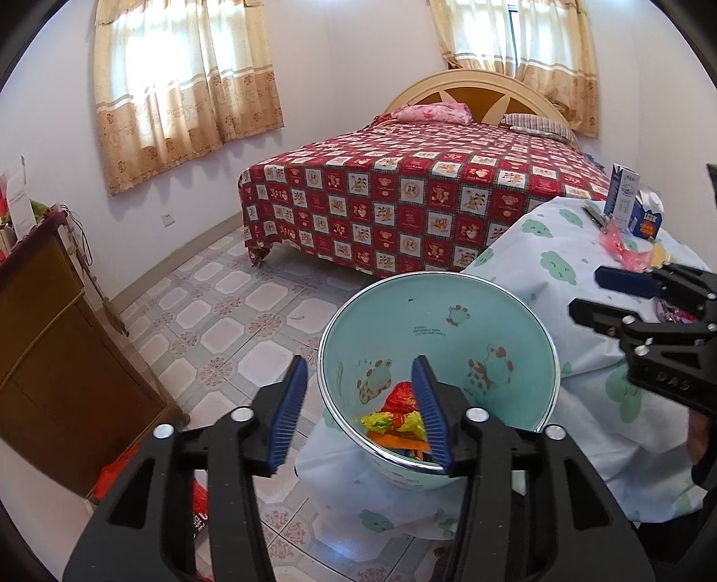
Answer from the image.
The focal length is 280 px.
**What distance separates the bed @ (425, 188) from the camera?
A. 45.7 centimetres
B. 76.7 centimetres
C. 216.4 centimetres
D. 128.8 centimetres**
B

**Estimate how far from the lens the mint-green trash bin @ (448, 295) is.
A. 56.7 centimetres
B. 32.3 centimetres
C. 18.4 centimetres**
B

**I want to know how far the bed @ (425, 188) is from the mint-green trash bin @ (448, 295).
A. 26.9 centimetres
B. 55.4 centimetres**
B

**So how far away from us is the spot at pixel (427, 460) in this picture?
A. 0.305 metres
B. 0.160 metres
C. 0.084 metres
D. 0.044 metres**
A

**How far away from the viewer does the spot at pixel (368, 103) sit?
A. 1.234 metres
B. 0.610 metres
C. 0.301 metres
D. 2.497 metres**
D

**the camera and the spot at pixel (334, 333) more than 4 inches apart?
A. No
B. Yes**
B

